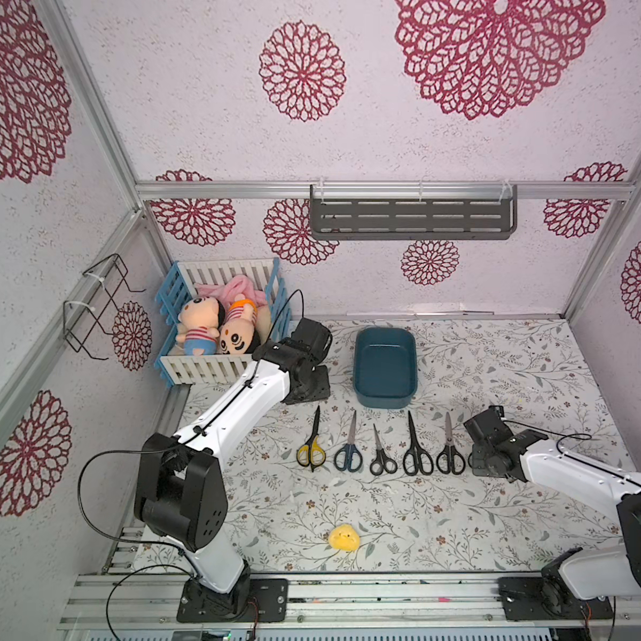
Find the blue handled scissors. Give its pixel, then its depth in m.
(349, 457), 0.949 m
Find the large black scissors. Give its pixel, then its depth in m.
(417, 460), 0.935 m
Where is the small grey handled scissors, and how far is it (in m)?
(390, 466), 0.932 m
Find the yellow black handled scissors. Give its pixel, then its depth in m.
(311, 454), 0.950 m
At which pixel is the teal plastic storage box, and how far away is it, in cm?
(385, 363), 111.2 cm
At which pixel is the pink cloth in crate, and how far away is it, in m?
(241, 284), 1.108 m
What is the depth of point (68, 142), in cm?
75.8
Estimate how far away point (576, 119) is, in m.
0.865
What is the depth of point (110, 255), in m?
0.846
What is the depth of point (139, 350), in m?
1.011
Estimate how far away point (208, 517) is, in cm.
47.1
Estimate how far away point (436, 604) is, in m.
0.759
